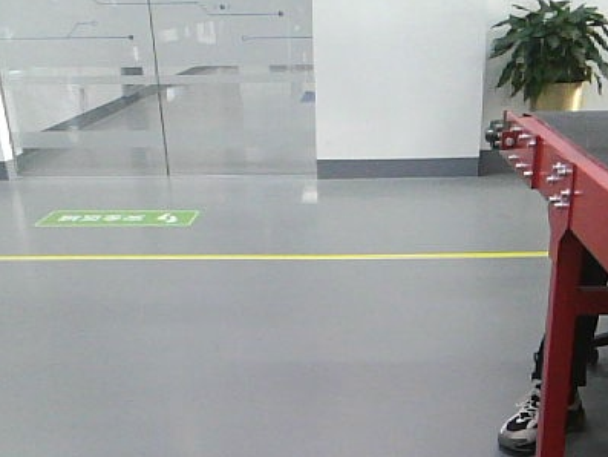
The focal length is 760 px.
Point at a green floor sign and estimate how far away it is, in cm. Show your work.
Pixel: (60, 218)
Edges: (42, 218), (195, 218)
Size in the image = 195 − 42 = 153 px
True size ≈ 72.7 cm
Distance from the camera = focal length × true size / size in the image = 760 × 72.7 / 153 = 361.1 cm
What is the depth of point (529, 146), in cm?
145.6
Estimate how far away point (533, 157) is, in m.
1.427
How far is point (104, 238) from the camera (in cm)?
328.9
